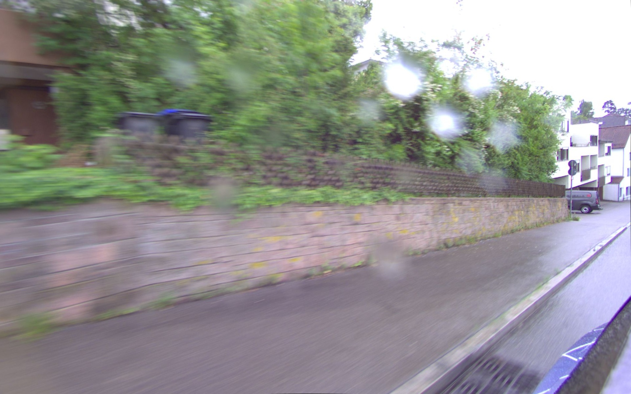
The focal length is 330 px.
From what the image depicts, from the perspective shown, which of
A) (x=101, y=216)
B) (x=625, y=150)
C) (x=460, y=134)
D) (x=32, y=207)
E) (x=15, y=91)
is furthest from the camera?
(x=625, y=150)

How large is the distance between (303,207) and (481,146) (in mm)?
8896

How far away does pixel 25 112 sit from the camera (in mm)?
7767

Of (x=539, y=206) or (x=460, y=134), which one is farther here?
(x=539, y=206)

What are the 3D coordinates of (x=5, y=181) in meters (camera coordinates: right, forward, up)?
(-2.58, 2.75, 0.10)

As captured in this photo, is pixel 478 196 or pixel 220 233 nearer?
pixel 220 233

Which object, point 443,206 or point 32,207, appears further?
point 443,206

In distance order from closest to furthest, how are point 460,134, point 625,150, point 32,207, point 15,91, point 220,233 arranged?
point 32,207, point 220,233, point 15,91, point 460,134, point 625,150

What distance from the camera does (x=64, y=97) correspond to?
6.01 meters

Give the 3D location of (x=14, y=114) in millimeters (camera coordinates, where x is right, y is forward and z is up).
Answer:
(-6931, 7630, 1786)

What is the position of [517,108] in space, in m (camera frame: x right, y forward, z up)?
(8.51, 13.48, 3.38)

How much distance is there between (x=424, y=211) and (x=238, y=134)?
4.57m

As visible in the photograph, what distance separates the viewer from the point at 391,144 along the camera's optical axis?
7.94m

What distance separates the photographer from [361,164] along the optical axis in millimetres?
5769

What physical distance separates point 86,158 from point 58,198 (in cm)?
120

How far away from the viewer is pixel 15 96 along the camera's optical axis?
7636mm

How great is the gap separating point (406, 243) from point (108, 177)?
5.29 metres

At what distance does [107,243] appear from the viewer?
127 inches

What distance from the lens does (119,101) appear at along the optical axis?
6.62 meters

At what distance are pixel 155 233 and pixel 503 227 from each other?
10.4 m

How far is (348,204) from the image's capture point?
553 centimetres

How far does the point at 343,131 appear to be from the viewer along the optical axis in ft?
20.6

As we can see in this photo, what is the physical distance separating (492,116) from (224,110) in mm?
9468
